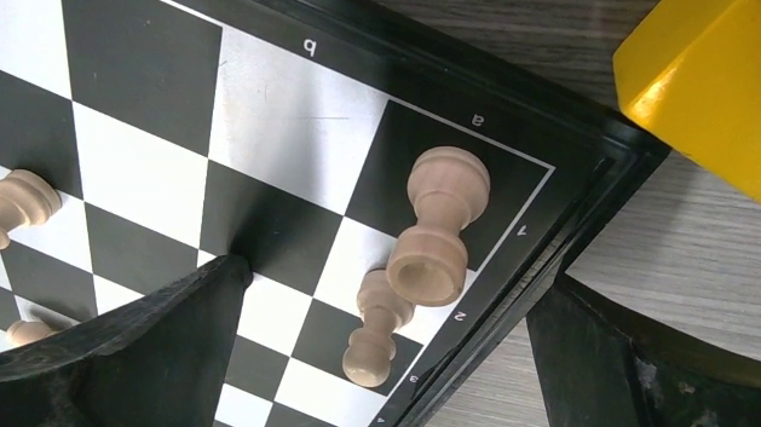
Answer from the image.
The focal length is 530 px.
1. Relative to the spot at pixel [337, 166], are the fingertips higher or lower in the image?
The fingertips are lower in the image.
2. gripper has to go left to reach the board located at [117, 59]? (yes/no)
yes
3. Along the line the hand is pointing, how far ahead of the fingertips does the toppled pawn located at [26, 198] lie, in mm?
13 mm or so.
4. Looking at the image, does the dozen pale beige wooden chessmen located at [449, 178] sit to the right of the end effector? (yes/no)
yes
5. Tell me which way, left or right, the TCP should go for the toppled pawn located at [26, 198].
It's left for the toppled pawn located at [26, 198].
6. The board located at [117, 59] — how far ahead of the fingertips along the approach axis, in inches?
0.8 in in the pointing direction.
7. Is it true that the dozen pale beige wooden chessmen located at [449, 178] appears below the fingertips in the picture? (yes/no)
No.
